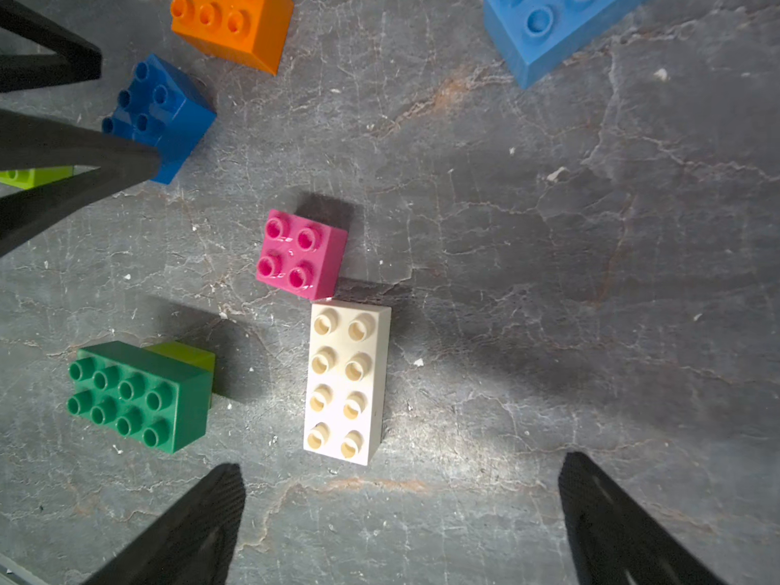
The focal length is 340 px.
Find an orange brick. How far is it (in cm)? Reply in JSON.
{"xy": [237, 30], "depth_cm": 15.5}
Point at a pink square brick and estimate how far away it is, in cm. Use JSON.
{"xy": [301, 255], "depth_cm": 15.2}
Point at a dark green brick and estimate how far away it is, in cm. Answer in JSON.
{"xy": [142, 393], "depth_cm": 16.1}
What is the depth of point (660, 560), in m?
0.06
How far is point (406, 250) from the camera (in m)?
0.16
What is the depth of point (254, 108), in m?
0.18
